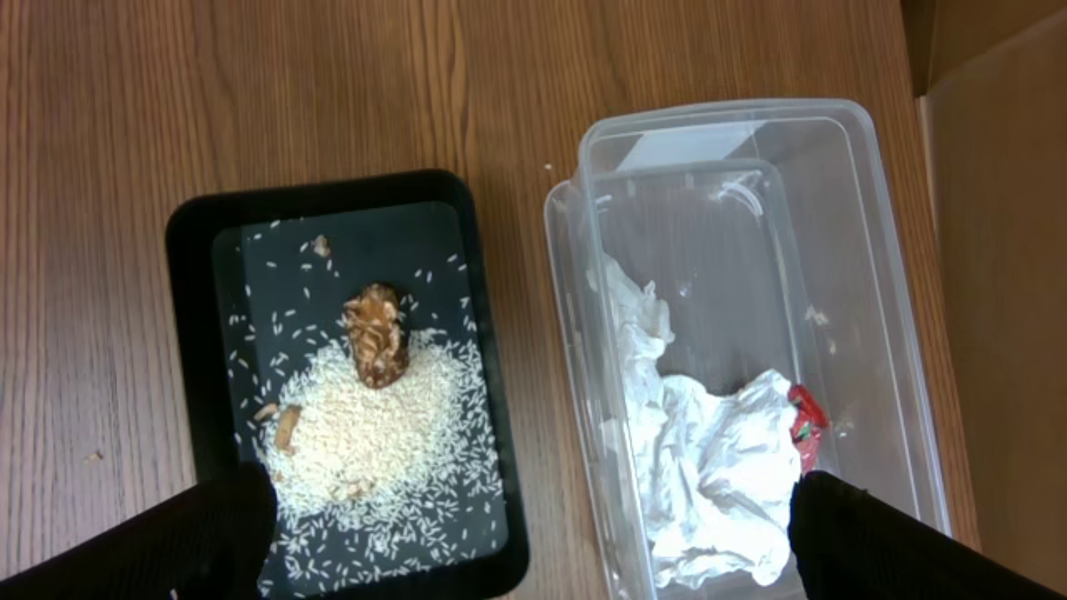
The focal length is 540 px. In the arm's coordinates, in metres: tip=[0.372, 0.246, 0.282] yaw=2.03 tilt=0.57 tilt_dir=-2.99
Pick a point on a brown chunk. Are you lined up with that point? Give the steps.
Brown chunk: pixel (377, 330)
Spot straight below the gripper: (456, 382)
Error right in the image ≈ -0.053 m
Error up in the image ≈ 0.035 m
Image right, in the arm's axes = (cos(yaw), sin(yaw)) = (cos(2.03), sin(2.03)) = (-0.443, 0.896)
Image up, in the arm's axes = (-sin(yaw), cos(yaw)) = (-0.896, -0.443)
Move = error right × image right + error up × image up = -0.053 × (-0.443, 0.896) + 0.035 × (-0.896, -0.443) = (-0.008, -0.063) m
Target = tip + move = (0.372, 0.246) + (-0.008, -0.063) = (0.364, 0.183) m
Length of the move = √((-0.008)² + (-0.063)²) = 0.064 m
Lined up (within 0.02 m)? 0.064 ≥ 0.02, so no
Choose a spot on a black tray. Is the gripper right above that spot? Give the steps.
Black tray: pixel (200, 234)
Spot straight below the gripper: (456, 382)
Error right in the image ≈ -0.168 m
Error up in the image ≈ 0.096 m
Image right, in the arm's axes = (cos(yaw), sin(yaw)) = (cos(2.03), sin(2.03)) = (-0.443, 0.896)
Image up, in the arm's axes = (-sin(yaw), cos(yaw)) = (-0.896, -0.443)
Move = error right × image right + error up × image up = -0.168 × (-0.443, 0.896) + 0.096 × (-0.896, -0.443) = (-0.012, -0.193) m
Target = tip + move = (0.372, 0.246) + (-0.012, -0.193) = (0.360, 0.053) m
Length of the move = √((-0.012)² + (-0.193)²) = 0.193 m
Lined up (within 0.02 m)? 0.193 ≥ 0.02, so no
